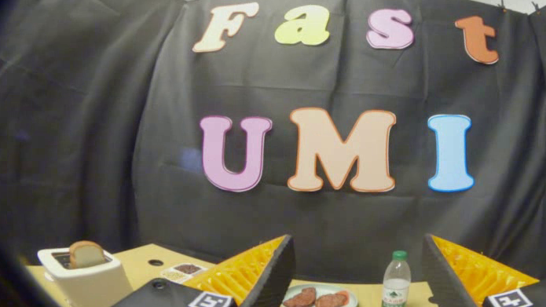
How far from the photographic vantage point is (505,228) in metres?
0.564

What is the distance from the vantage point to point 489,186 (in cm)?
61.1

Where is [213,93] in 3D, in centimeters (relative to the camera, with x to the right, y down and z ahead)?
(-25.3, -26.1, 99.8)

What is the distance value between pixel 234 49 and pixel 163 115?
43.9 cm

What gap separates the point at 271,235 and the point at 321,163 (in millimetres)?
349

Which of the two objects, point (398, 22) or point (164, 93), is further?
point (164, 93)

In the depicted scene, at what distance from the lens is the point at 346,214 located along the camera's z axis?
796 millimetres

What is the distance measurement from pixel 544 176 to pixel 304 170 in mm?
885

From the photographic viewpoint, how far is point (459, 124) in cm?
67.8

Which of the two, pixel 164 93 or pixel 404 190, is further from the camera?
pixel 164 93

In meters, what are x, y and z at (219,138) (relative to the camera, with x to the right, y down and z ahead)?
(-0.206, -0.061, 0.968)

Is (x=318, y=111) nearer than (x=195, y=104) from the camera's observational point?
Yes

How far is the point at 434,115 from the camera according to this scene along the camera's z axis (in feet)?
2.333

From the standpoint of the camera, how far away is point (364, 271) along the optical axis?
0.763 m

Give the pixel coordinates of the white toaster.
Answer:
(84, 283)

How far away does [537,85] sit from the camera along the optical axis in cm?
54.4

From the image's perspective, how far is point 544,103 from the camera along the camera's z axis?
535 mm

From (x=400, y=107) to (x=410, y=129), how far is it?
0.096 meters
